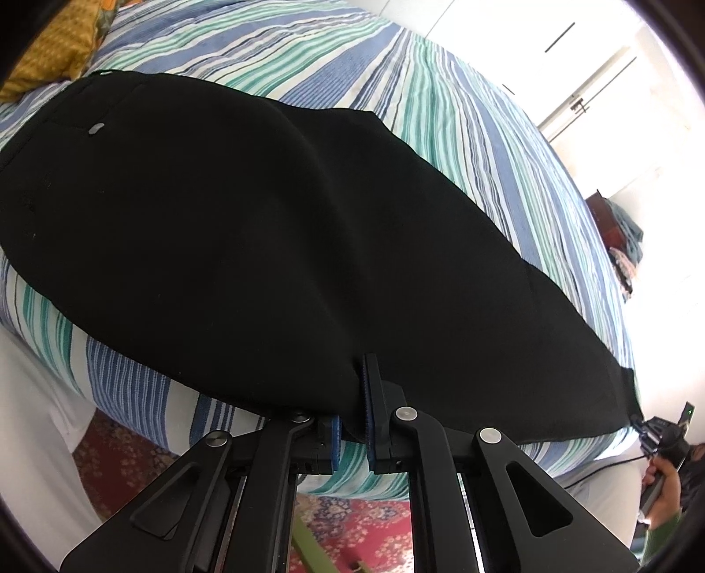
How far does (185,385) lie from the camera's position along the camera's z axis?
0.094 m

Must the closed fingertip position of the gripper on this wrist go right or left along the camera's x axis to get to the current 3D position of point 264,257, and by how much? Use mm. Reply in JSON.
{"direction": "left", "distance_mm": 36}

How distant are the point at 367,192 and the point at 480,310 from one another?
0.358ft

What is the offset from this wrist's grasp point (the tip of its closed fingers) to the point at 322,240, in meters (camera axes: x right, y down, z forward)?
(-0.013, -0.060, 0.004)

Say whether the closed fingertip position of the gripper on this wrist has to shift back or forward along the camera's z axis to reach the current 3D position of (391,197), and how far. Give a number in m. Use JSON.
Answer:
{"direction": "forward", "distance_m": 0.046}

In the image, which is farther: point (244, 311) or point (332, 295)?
point (332, 295)

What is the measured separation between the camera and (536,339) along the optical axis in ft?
0.611

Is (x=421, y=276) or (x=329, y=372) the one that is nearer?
(x=329, y=372)

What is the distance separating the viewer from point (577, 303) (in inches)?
12.09

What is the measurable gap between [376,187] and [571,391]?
255 mm

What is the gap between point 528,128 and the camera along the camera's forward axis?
80.2 cm

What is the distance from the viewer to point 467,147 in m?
0.343

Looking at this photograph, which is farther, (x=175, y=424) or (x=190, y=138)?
(x=190, y=138)

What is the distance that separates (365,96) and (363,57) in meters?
0.176

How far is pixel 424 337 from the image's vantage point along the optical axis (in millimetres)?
143

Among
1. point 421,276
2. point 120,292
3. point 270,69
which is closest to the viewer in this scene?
point 120,292

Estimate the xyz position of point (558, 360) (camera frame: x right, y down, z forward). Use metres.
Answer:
(0.193, 0.063, 0.190)

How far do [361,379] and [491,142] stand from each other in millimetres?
506

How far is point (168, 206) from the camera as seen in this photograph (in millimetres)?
102

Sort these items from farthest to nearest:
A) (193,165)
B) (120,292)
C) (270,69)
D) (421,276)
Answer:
1. (270,69)
2. (421,276)
3. (193,165)
4. (120,292)

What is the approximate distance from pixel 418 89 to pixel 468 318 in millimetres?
431

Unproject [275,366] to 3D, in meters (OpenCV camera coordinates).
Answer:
(-0.027, 0.027, 0.093)

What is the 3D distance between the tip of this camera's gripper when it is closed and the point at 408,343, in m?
0.033

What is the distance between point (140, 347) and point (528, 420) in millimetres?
236

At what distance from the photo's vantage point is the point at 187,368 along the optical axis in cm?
9.0

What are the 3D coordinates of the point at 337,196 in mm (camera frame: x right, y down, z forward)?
(-7, -55, 151)

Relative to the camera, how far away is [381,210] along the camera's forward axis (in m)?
0.168
